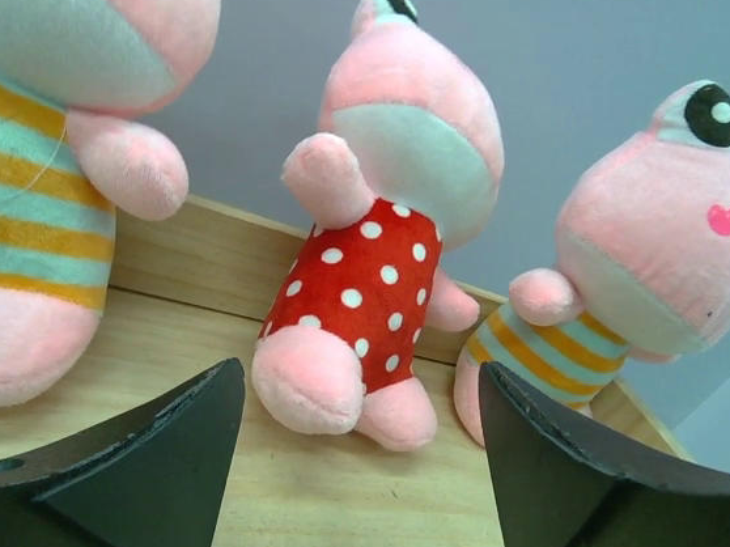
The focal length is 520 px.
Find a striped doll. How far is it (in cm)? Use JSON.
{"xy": [62, 66], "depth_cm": 14.6}
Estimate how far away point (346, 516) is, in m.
0.203
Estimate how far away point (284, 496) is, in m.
0.196
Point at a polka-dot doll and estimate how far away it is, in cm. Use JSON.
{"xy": [397, 177], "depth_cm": 21.7}
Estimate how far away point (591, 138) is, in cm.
42.0
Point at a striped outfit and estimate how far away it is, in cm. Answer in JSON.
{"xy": [571, 357], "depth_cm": 26.5}
